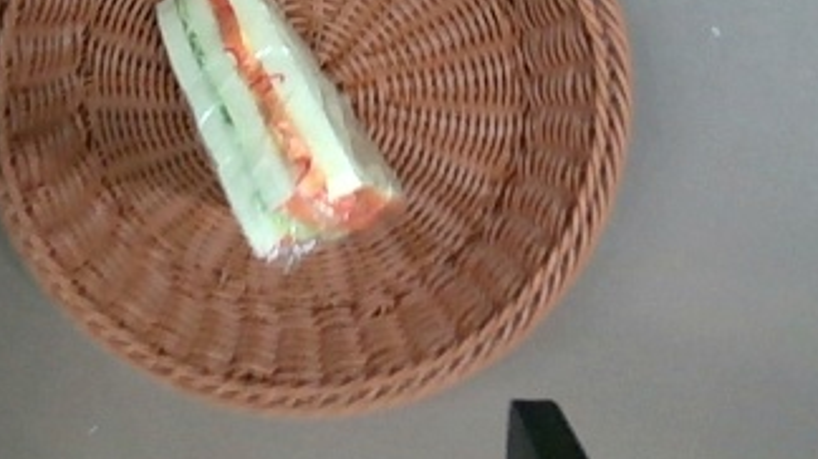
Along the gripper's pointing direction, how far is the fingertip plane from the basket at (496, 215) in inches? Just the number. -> 12.2
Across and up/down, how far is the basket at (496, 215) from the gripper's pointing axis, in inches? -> right 4.3; down 2.2
